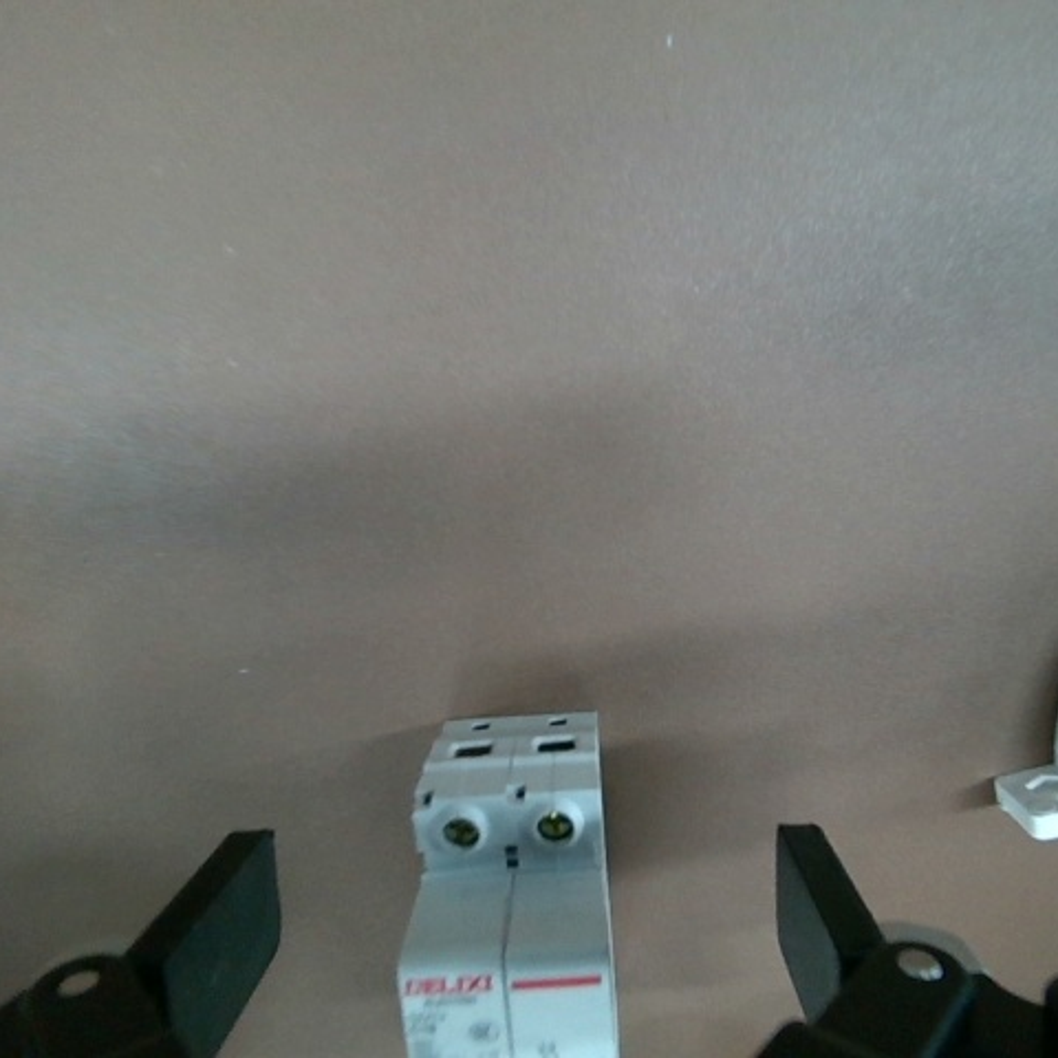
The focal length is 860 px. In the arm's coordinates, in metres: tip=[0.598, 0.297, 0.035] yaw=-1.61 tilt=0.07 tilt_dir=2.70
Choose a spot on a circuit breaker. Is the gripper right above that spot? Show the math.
Circuit breaker: at (508, 911)
Spot straight below the gripper: (526, 843)
Error right in the picture ≈ -0.003 m
Error up in the picture ≈ -0.007 m
Picture right, in the arm's axes = (cos(yaw), sin(yaw)) = (cos(-1.61), sin(-1.61)) = (-0.039, -0.999)
Picture up, in the arm's axes = (-sin(yaw), cos(yaw)) = (0.999, -0.039)
Move = error right × picture right + error up × picture up = -0.003 × (-0.039, -0.999) + (-0.007) × (0.999, -0.039) = (-0.007, 0.003) m
New position = tip + move = (0.598, 0.297) + (-0.007, 0.003) = (0.591, 0.300) m
Length of the move = √((-0.007)² + 0.003²) = 0.008 m
Lined up (within 0.02 m)? 0.008 < 0.02, so yes
